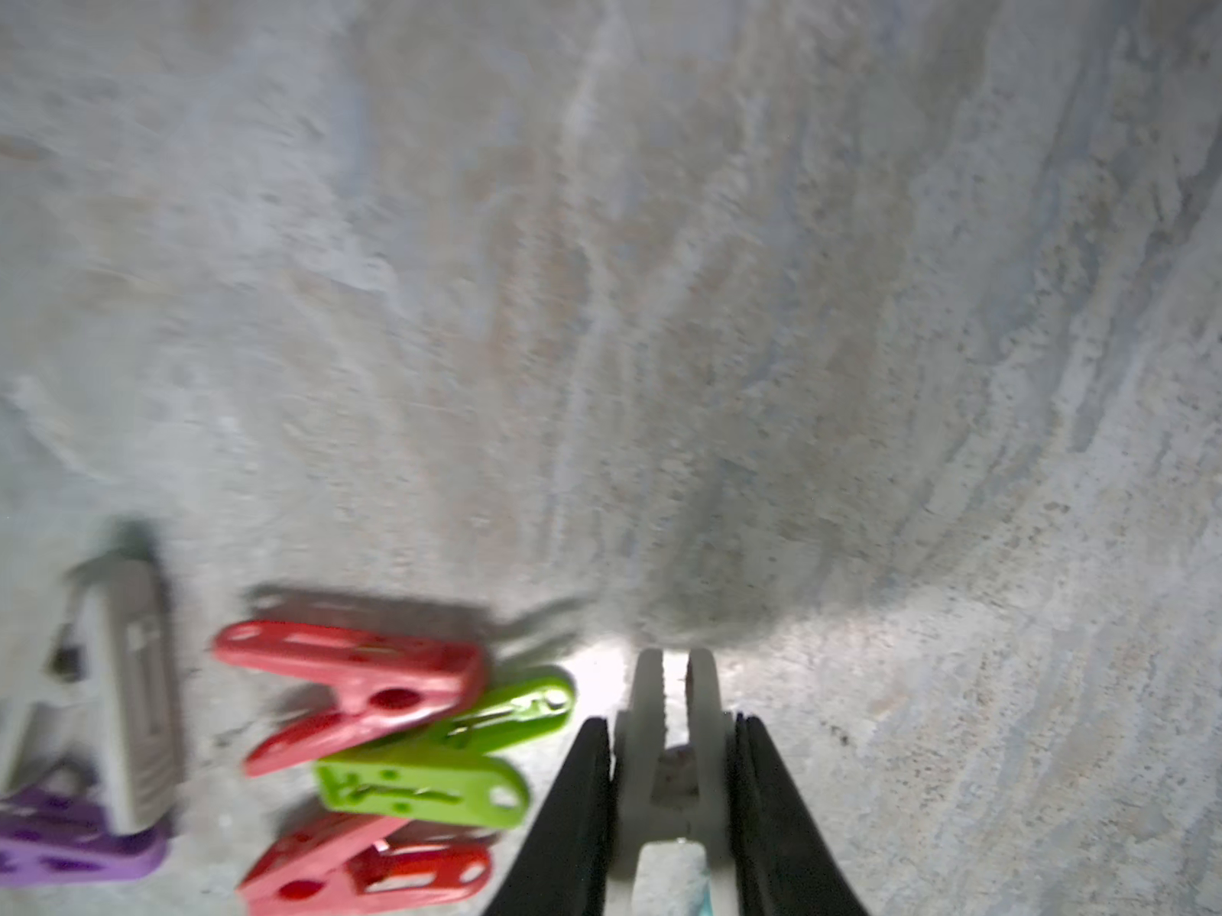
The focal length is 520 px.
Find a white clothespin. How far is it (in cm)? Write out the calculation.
Position in the image: (656, 771)
Opposite edges: (616, 783), (728, 781)
Apparent span = sqrt((728 - 616)**2 + (783 - 781)**2) = 112 px
Real span ~ 1.7 cm
Depth = focal length * real span / apparent span = 520 * 1.7 / 112 = 7.9 cm
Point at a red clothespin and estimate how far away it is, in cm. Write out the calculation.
Position in the image: (330, 870)
Opposite edges: (254, 864), (491, 864)
Apparent span = 491 - 254 = 237 px
Real span ~ 5.6 cm
Depth = focal length * real span / apparent span = 520 * 5.6 / 237 = 12.3 cm
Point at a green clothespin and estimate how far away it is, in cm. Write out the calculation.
Position in the image: (427, 775)
Opposite edges: (438, 721), (481, 826)
Apparent span = sqrt((481 - 438)**2 + (826 - 721)**2) = 113 px
Real span ~ 2.3 cm
Depth = focal length * real span / apparent span = 520 * 2.3 / 113 = 10.6 cm
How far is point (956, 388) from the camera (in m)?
0.11
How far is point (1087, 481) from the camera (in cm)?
11.6
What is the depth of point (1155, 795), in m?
0.13
